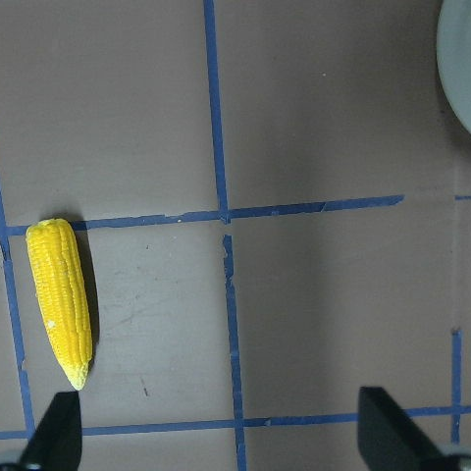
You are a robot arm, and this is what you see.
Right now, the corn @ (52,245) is 332mm from the gripper tips.
